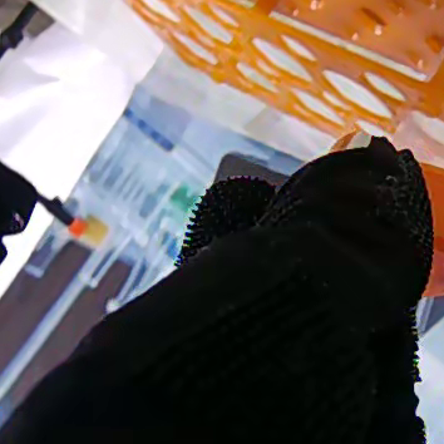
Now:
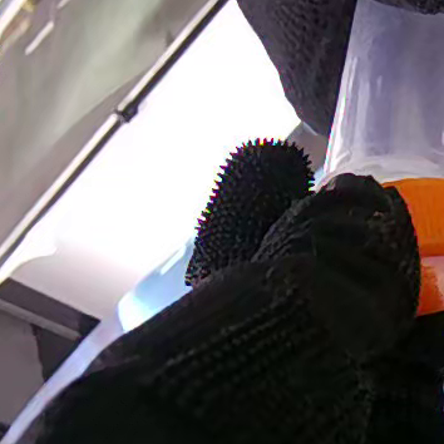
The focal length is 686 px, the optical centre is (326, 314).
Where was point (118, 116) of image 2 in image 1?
out of view
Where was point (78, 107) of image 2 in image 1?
out of view
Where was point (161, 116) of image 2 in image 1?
out of view
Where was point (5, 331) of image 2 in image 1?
out of view
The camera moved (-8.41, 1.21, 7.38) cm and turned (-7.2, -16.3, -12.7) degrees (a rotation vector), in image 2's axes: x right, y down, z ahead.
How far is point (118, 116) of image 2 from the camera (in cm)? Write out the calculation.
Same point in image 1: out of view, so can't triangulate
Depth by eye ≈ 137.6 cm
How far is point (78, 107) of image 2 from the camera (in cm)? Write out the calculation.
Same point in image 1: out of view, so can't triangulate
Depth by eye ≈ 154.8 cm
